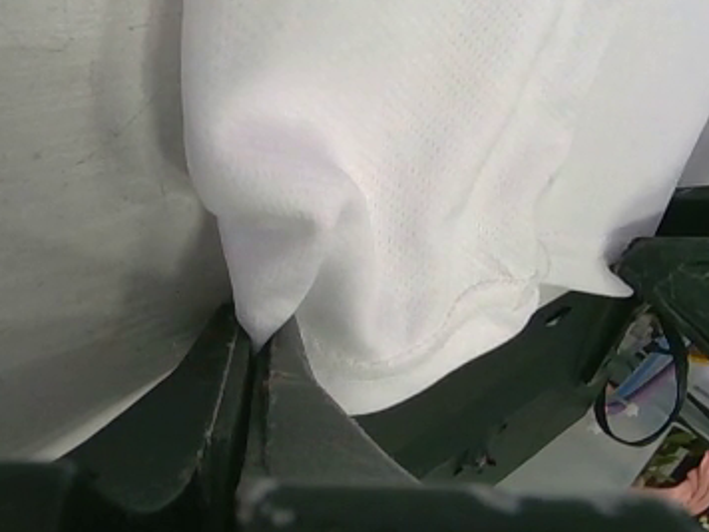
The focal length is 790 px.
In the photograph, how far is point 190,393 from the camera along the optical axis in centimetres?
9.8

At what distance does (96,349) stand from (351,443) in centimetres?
5.9

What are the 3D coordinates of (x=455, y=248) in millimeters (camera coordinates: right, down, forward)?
(23, -4, 185)

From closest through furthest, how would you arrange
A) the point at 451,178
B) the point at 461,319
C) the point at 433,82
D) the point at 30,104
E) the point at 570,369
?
the point at 30,104
the point at 433,82
the point at 451,178
the point at 461,319
the point at 570,369

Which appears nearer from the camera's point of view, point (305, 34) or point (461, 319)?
point (305, 34)

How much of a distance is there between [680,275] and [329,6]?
17.1 cm

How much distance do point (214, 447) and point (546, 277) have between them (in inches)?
6.73

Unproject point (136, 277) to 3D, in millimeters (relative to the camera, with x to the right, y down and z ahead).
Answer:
(-35, 2, 122)

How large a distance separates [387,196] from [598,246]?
115mm

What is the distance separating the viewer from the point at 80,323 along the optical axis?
12.0 cm

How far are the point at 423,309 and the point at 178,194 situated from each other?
0.082m

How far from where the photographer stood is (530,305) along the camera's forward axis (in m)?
0.233

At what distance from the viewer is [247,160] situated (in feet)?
0.391

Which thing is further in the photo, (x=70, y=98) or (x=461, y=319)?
(x=461, y=319)

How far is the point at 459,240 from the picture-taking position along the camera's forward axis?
18.4 cm

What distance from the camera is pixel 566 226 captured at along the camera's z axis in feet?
0.754

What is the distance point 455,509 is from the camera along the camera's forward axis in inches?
1.30

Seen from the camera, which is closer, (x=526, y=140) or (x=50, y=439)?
(x=50, y=439)

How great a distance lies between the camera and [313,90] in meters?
0.125

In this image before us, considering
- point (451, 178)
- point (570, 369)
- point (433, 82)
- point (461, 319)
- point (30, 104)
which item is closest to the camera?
point (30, 104)

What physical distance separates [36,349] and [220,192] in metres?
0.037

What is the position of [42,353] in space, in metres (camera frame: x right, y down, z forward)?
(-0.048, 0.014, 0.118)

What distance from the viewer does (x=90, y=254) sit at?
0.112 m
